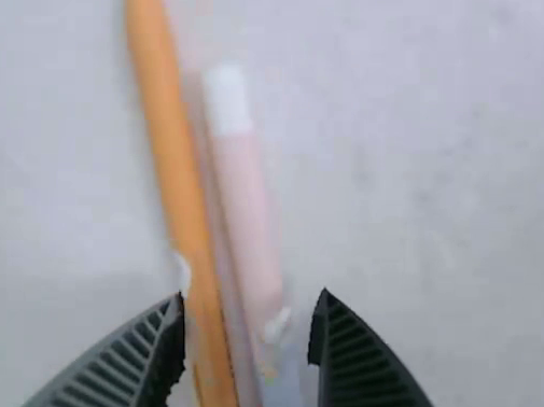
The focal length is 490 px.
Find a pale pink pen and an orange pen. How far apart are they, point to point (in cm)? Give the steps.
Pale pink pen: at (233, 142), depth: about 12.6 cm
Orange pen: at (150, 37), depth: about 11.9 cm
Gap across the image: about 3.2 cm
Depth gap = 12.6 - 11.9 = 0.7 cm
Straight-line distance = sqrt(gap across the image^2 + depth gap^2) = sqrt(3.2^2 + 0.7^2) = 3.3 cm
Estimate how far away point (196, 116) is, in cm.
13.2
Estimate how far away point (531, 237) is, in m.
0.13
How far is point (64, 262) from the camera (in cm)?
15.1
